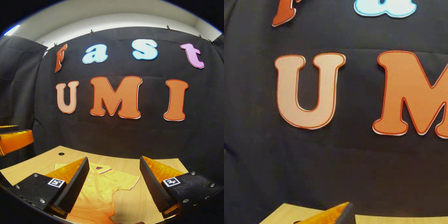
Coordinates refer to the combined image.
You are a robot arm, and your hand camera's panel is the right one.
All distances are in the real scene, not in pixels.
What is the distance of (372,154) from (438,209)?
36.3 centimetres

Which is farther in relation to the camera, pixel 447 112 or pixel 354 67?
pixel 354 67

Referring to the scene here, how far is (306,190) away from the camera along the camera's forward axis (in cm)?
83.7

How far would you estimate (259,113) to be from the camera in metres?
0.886

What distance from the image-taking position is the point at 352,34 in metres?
0.753

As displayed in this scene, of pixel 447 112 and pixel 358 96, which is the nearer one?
pixel 447 112

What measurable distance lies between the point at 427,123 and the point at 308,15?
703mm

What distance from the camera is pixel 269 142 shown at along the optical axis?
34.64 inches

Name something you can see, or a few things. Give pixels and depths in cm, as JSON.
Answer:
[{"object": "table", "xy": [284, 218], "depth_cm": 73.5}]

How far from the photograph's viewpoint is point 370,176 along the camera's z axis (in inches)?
29.28

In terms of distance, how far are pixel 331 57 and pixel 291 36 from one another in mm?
231

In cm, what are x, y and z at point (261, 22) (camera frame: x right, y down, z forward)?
(-39.3, -46.4, 88.2)

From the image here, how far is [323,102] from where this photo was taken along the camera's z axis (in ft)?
2.616

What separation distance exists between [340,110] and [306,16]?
48.4 centimetres

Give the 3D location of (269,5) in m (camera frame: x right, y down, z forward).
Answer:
(-0.380, -0.573, 0.885)

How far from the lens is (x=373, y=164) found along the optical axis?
73.8 cm

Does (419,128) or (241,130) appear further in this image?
(241,130)

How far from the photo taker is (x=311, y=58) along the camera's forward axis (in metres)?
0.813
